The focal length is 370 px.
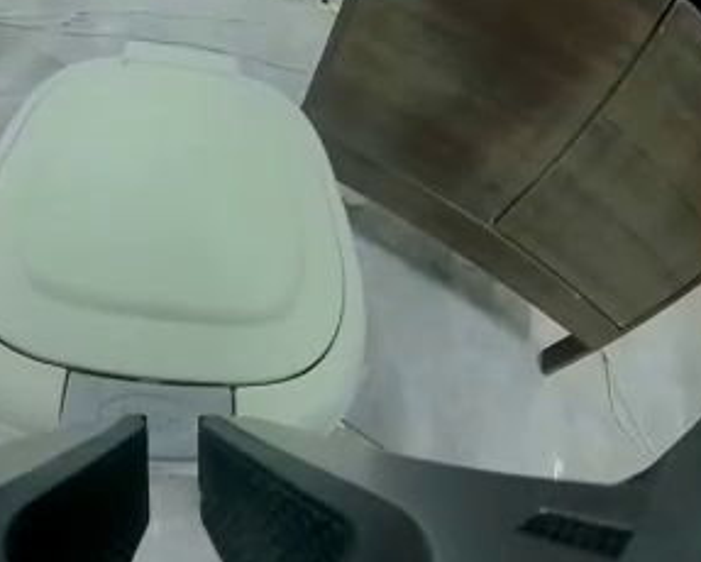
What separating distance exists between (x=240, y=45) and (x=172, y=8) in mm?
370

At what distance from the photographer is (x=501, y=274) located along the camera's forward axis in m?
0.753

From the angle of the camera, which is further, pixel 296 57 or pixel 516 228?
pixel 296 57

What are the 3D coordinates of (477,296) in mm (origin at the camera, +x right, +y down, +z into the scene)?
(297, 39, 927)

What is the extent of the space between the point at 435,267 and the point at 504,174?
0.326 meters

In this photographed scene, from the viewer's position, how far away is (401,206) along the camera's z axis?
70.1 centimetres

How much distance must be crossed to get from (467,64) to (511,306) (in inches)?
24.89

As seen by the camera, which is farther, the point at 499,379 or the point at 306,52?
the point at 306,52

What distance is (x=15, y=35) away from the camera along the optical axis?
651 mm

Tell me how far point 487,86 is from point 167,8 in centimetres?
128.8

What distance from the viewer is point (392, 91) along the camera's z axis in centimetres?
55.1

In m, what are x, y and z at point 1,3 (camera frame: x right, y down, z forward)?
(-1.161, -1.051, 0.693)

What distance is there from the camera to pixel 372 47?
50.5 cm

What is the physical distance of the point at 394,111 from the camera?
57.5 cm

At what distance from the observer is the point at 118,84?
0.635ft

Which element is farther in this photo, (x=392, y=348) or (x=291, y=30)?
(x=291, y=30)

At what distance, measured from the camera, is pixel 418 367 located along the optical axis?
28.87 inches
